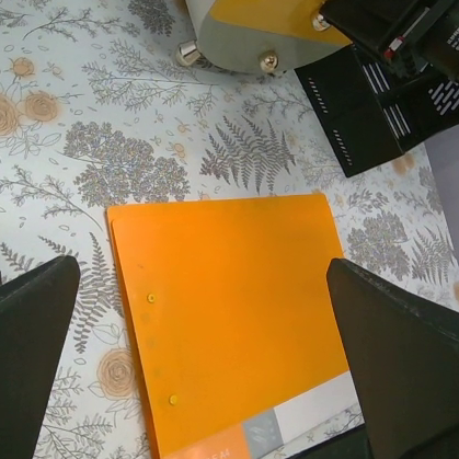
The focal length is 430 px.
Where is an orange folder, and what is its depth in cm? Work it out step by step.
Location: (232, 326)
Endpoints: (218, 201), (258, 413)
Span in pixels = √((258 − 218)² + (413 − 201)²) = 216 px
Physical span ≈ 21.2 cm
Distance = focal length × physical span ÷ span in pixels = 430 × 21.2 ÷ 216 = 42.2 cm
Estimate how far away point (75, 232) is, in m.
0.36
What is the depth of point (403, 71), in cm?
40.0
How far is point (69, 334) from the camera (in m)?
0.34
